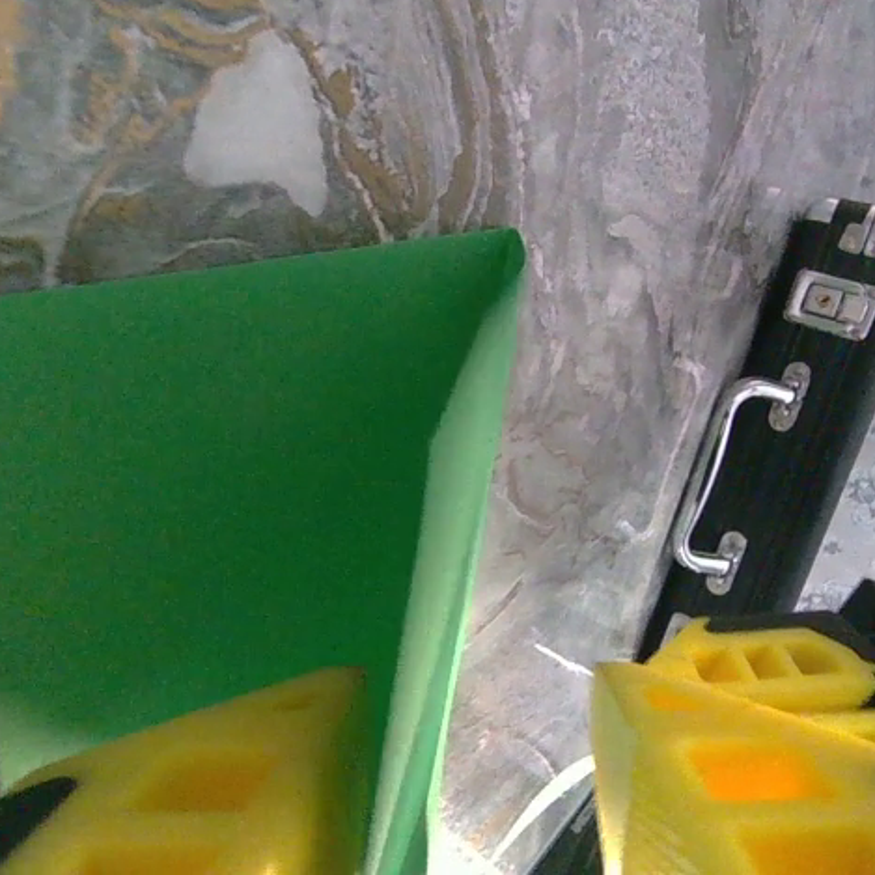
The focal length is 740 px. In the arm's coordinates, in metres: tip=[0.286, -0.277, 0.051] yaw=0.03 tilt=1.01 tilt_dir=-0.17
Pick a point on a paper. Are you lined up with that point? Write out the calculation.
Paper: at (198, 504)
Spot straight below the gripper: (292, 599)
Gap right in the picture ≈ -0.009 m
Gap up in the picture ≈ 0.024 m
Picture right, in the arm's axes = (cos(yaw), sin(yaw)) = (cos(0.03), sin(0.03)) = (1.000, 0.030)
Picture up, in the arm's axes = (-sin(yaw), cos(yaw)) = (-0.030, 1.000)
Move = gap right * picture right + gap up * picture up = -0.009 * (1.000, 0.030) + 0.024 * (-0.030, 1.000) = (-0.010, 0.024) m
New position = tip + move = (0.286, -0.277) + (-0.010, 0.024) = (0.276, -0.253) m
Length of the move = sqrt((-0.010)^2 + 0.024^2) = 0.026 m
Lined up (within 0.02 m)? 0.026 >= 0.02, so no
